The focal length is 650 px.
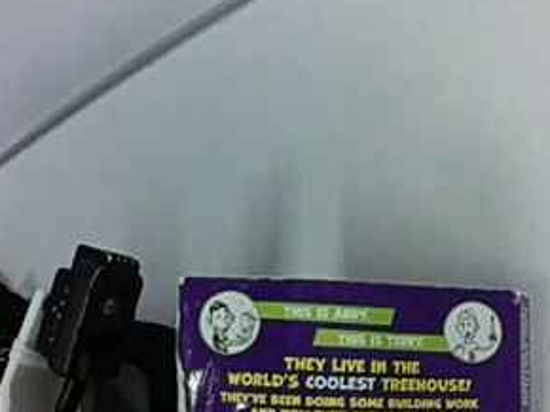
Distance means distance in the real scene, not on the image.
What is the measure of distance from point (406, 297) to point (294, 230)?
0.19 meters

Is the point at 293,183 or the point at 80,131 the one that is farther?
the point at 80,131

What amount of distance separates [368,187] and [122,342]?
0.18m

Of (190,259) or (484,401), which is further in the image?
(190,259)

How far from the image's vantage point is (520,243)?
1.024 feet

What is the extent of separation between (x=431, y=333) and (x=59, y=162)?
0.53m

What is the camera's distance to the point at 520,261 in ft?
1.01

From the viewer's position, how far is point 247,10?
21.57 inches

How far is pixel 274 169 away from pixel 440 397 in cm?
25.5

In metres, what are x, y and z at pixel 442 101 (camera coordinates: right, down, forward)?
(0.099, -0.063, 0.379)

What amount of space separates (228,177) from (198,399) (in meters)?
0.27

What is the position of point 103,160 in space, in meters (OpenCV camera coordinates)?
(-0.161, -0.044, 0.601)

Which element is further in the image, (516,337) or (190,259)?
(190,259)

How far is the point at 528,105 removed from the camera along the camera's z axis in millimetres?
340

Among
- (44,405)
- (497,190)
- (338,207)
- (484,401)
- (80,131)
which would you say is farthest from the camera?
(80,131)

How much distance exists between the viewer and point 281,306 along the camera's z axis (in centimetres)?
22.5

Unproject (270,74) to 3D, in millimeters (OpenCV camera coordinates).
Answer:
(-4, -99, 491)

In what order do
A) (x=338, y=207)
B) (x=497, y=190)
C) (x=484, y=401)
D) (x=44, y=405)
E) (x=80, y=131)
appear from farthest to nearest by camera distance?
(x=80, y=131), (x=338, y=207), (x=497, y=190), (x=44, y=405), (x=484, y=401)

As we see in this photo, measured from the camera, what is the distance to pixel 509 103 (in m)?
0.35

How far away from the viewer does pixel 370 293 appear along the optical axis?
226 mm

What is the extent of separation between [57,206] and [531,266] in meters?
0.47

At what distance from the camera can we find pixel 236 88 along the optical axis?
51.2 centimetres

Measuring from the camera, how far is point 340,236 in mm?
388
